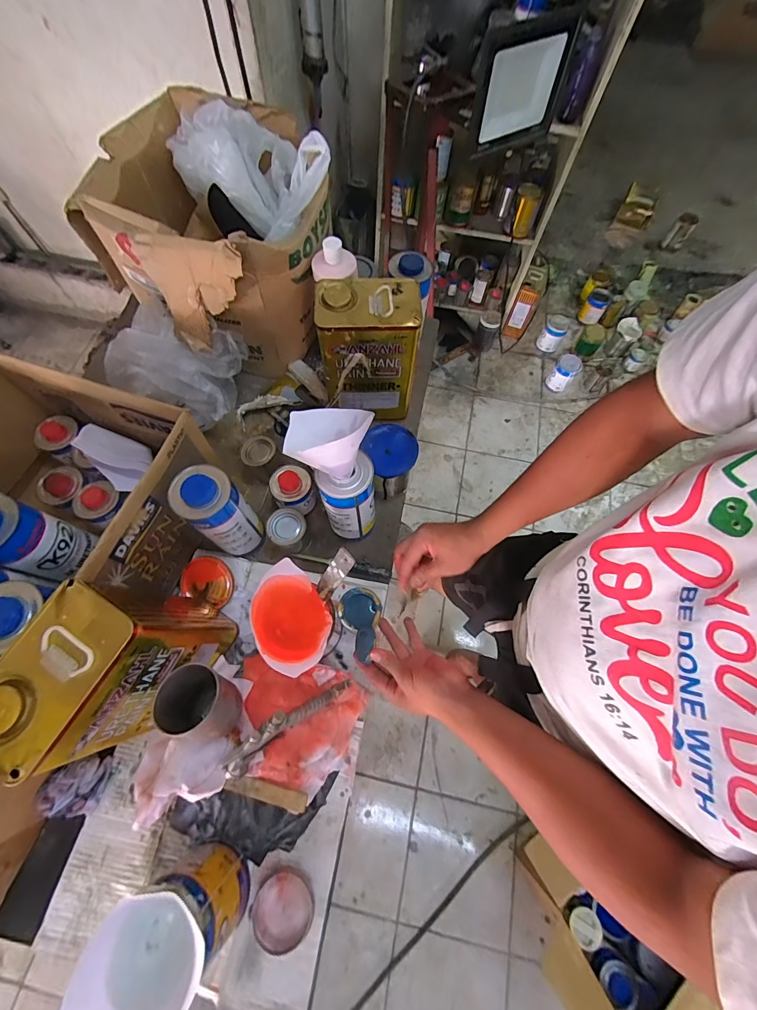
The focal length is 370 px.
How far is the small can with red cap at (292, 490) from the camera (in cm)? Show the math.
Edges: (299, 466), (299, 512)
True size ≈ 8.4 cm
Size in the image = 512 − 466 = 46 px
Depth = focal length × true size ÷ size in the image = 370 × 8.4 ÷ 46 = 67.6 cm
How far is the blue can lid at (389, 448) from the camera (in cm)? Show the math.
Edges: (360, 449), (419, 449)
True size ≈ 10.2 cm
Size in the image = 419 − 360 = 59 px
Depth = focal length × true size ÷ size in the image = 370 × 10.2 ÷ 59 = 64.0 cm
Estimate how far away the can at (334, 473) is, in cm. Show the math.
Edges: (342, 408), (342, 538)
True size ≈ 19.7 cm
Size in the image = 538 − 408 = 130 px
Depth = focal length × true size ÷ size in the image = 370 × 19.7 ÷ 130 = 56.1 cm
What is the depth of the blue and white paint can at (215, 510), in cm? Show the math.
Edges: (177, 475), (262, 542)
True size ≈ 17.1 cm
Size in the image = √((262 − 177)² + (542 − 475)²) = 108 px
Depth = focal length × true size ÷ size in the image = 370 × 17.1 ÷ 108 = 58.6 cm
